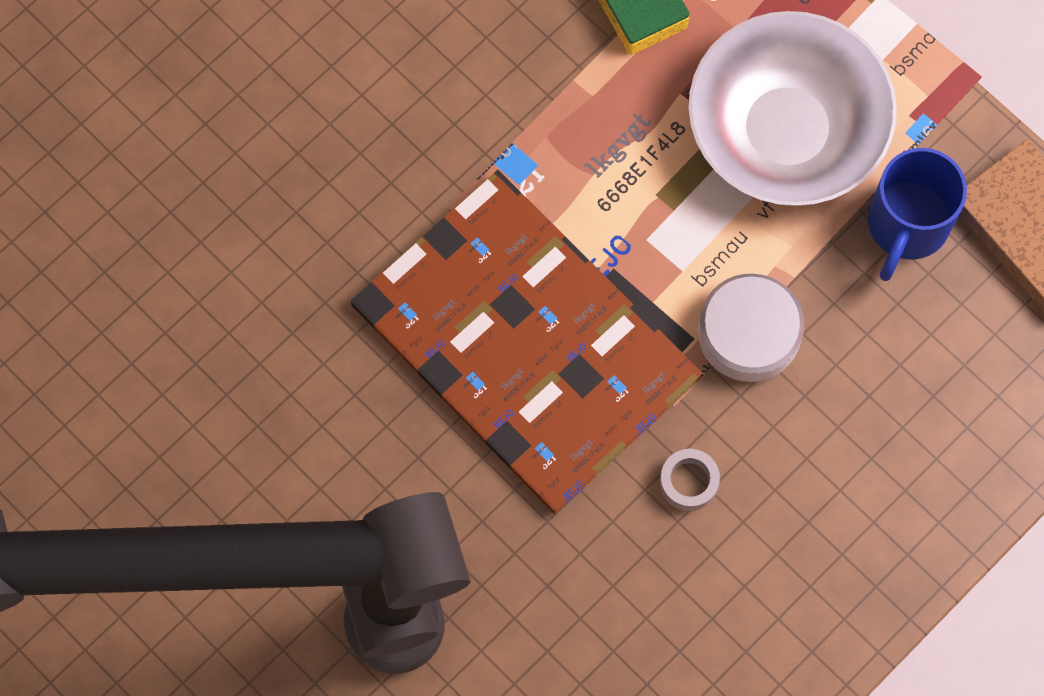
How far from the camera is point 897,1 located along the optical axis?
3036 millimetres

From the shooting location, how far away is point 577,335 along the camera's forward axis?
204.9 centimetres

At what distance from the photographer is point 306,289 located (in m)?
2.08

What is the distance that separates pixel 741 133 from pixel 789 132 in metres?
0.04

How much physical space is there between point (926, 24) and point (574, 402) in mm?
1174

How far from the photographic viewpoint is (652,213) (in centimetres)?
209.3

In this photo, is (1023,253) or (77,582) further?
(1023,253)

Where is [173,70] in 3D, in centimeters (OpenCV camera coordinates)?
(-29.8, -23.7, 213.2)

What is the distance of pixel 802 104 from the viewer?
2.11 metres

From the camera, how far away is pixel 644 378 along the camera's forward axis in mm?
2039

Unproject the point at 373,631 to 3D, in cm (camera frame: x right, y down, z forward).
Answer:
(-11.1, 21.3, 187.6)

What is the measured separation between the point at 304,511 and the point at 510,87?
40.4 cm

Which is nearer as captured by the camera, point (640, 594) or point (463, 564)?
point (463, 564)

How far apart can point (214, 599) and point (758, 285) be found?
0.51 metres

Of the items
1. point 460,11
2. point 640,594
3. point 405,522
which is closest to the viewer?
point 405,522

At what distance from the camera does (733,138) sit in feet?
6.91

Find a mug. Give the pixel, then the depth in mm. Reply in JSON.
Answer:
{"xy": [916, 205], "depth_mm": 2090}

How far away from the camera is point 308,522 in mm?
1752
